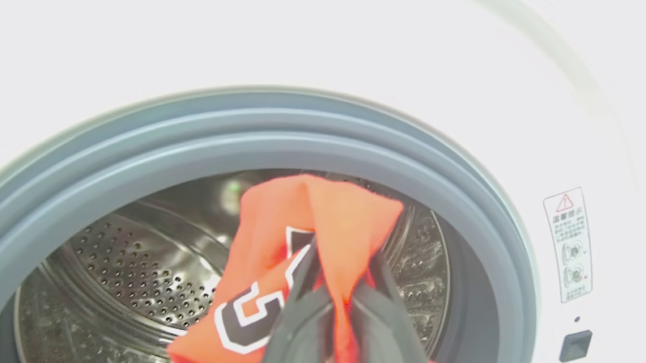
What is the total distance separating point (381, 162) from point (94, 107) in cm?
12.1

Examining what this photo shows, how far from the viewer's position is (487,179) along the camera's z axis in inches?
8.14

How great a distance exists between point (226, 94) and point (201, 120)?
0.015 m

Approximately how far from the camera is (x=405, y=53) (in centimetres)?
17.8

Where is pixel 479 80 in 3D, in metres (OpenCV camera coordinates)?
(0.073, -0.048, 0.187)

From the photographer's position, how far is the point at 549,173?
21.2 cm

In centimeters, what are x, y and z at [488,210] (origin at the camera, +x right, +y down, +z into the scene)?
(8.9, 1.6, 21.1)

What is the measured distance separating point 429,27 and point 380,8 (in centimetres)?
2.3

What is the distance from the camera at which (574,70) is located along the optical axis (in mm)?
185

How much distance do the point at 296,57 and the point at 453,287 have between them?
219 millimetres

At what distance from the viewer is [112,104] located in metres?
0.165

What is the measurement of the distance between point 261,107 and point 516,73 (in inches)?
4.74

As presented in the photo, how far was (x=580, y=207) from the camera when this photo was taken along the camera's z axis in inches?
8.84

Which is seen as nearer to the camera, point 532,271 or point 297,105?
point 297,105

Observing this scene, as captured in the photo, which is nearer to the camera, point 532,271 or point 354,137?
point 354,137

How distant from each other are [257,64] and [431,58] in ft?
0.250

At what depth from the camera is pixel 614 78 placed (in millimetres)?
183

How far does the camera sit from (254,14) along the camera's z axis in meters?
0.163

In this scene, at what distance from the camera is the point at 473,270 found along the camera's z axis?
0.833ft

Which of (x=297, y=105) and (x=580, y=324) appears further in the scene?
(x=580, y=324)

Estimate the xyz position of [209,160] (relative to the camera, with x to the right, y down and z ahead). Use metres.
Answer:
(-0.049, -0.009, 0.177)
